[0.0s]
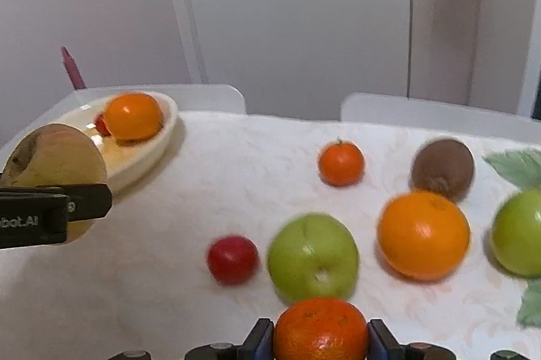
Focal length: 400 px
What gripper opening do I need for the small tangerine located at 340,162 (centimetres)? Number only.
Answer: 3.7
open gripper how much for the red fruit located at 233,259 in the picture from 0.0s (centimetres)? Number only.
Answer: 3.2
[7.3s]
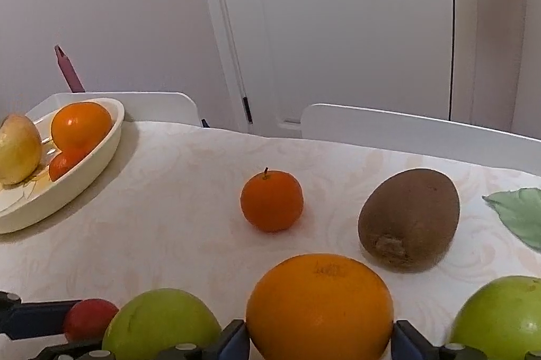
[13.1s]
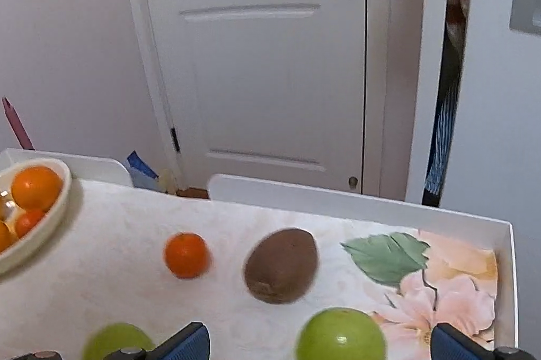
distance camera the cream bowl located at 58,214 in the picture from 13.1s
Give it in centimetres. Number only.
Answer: 34.6
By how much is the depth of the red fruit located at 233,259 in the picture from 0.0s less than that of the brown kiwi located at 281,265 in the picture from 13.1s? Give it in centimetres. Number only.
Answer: 4.0
